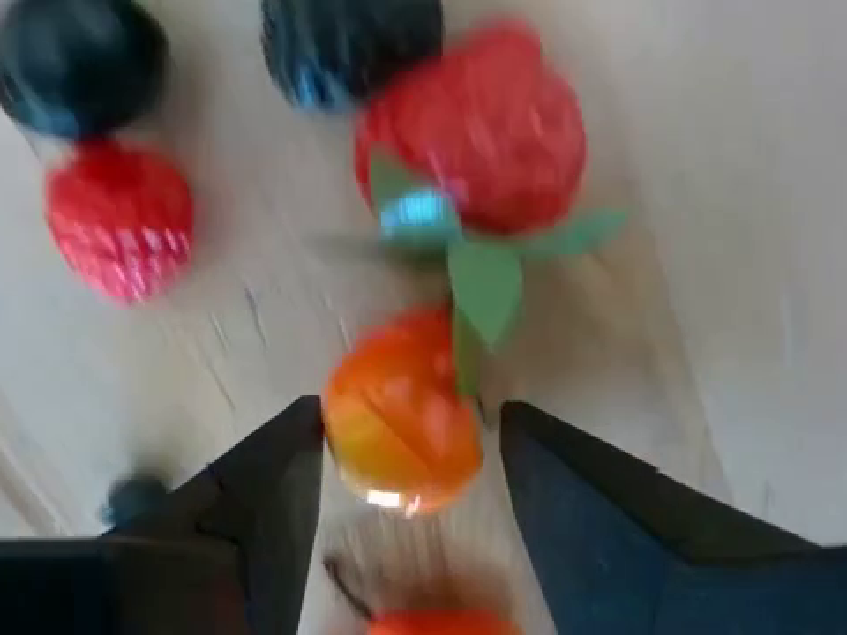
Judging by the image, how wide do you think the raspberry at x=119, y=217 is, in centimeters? 2.2 cm
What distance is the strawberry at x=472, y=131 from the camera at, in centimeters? 7.2 cm
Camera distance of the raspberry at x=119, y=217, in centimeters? 8.7 cm
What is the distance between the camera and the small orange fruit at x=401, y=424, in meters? 0.090 m
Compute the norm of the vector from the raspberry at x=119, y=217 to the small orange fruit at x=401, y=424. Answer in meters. 0.054 m
